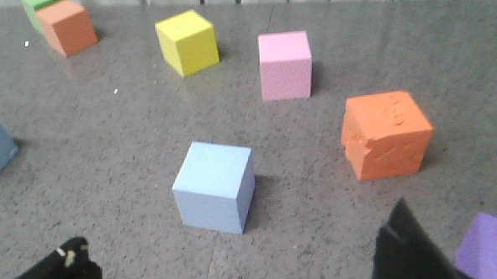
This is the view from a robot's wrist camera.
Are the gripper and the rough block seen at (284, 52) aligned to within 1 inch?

no

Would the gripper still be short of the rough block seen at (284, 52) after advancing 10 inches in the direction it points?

yes

